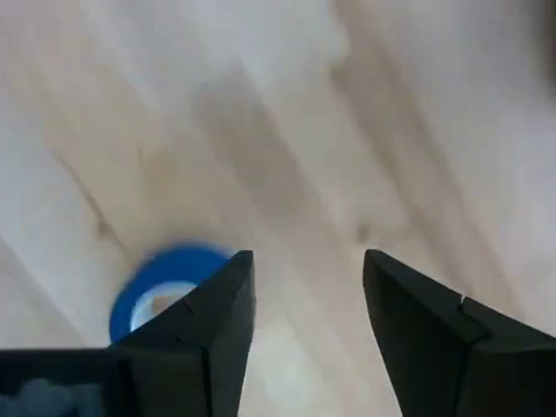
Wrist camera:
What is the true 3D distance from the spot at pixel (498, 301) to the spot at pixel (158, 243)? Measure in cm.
around 17.1 cm
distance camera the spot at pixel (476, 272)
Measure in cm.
around 18.4 cm
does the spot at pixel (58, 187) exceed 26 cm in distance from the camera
no
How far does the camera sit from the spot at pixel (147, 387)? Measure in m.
around 0.039 m
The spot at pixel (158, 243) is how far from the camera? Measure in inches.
around 7.0 in
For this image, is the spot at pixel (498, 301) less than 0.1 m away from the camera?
no
